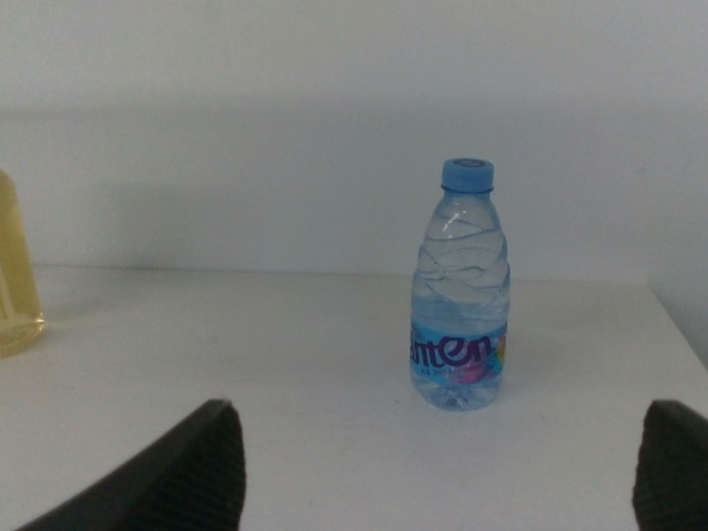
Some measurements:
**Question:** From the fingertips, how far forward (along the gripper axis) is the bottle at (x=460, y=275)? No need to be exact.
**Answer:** 12 inches

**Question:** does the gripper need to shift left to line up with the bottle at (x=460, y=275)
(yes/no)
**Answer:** no

